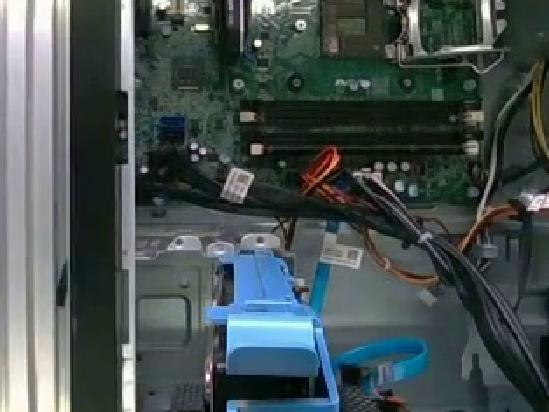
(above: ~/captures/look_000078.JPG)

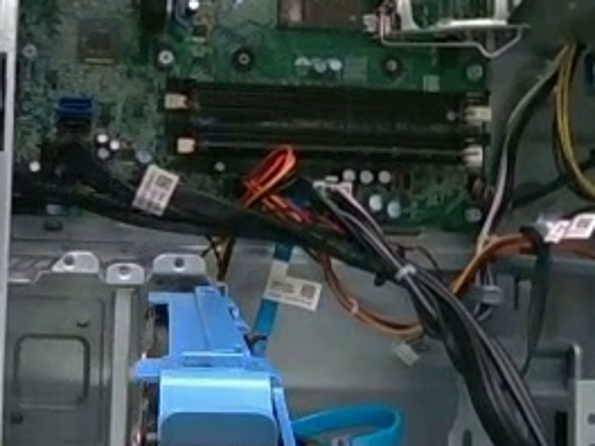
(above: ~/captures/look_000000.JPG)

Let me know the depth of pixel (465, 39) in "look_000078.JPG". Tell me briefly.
The camera depth at pixel (465, 39) in "look_000078.JPG" is 47.1 centimetres.
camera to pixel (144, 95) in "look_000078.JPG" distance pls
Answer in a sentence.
The estimated depth of pixel (144, 95) in "look_000078.JPG" from the camera is 44.1 centimetres.
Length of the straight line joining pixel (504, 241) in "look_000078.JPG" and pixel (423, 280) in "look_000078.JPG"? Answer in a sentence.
Between pixel (504, 241) in "look_000078.JPG" and pixel (423, 280) in "look_000078.JPG", the distance is 5.6 centimetres.
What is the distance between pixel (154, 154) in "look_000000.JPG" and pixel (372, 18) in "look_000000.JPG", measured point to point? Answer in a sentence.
The straight-line distance between pixel (154, 154) in "look_000000.JPG" and pixel (372, 18) in "look_000000.JPG" is 12.9 centimetres.
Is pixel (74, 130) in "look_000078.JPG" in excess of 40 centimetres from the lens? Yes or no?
no
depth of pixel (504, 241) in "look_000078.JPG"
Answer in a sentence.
The picture puts pixel (504, 241) in "look_000078.JPG" at a depth of 45.1 centimetres.
